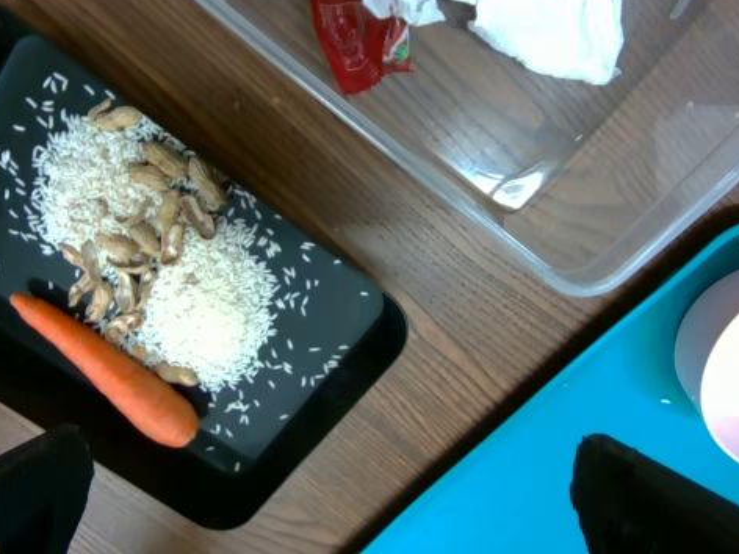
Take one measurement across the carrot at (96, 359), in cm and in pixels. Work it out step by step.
Physical size ≈ 13.4 cm
Endpoints: (19, 295), (192, 439)
Size in the image = sqrt((192 - 19)^2 + (439 - 295)^2) = 225 px
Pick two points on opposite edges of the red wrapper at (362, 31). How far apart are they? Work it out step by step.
Physical size ≈ 3.4 cm
Endpoints: (322, 47), (393, 19)
Size in the image = sqrt((393 - 322)^2 + (47 - 19)^2) = 76 px
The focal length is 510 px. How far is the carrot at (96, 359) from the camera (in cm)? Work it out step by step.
Depth = focal length * physical size / size in the image = 510 * 13.4 / 225 = 30.4 cm
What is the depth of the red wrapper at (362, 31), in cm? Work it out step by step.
Depth = focal length * physical size / size in the image = 510 * 3.4 / 76 = 22.8 cm
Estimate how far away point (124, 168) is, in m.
0.28
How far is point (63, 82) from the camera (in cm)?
27.0
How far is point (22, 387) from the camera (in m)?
0.30
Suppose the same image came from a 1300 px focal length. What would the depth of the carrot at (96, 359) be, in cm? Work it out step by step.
Depth = focal length * physical size / size in the image = 1300 * 13.4 / 225 = 77.4 cm
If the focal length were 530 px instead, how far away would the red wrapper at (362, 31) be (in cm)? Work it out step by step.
Depth = focal length * physical size / size in the image = 530 * 3.4 / 76 = 23.7 cm
